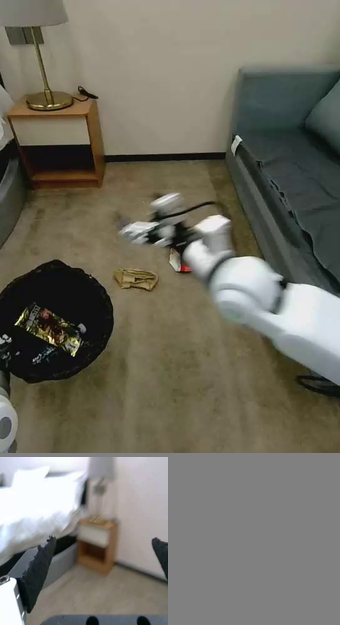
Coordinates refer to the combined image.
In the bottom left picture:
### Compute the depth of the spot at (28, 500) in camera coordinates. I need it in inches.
~43.9 in.

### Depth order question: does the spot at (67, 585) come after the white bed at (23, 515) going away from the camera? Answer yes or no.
Yes.

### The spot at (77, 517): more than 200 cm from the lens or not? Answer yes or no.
No.

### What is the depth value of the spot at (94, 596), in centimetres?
~104.0 cm.

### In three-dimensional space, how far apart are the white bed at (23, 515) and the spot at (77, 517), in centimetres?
~68.9 cm.

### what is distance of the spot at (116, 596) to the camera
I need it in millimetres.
~1051 mm.

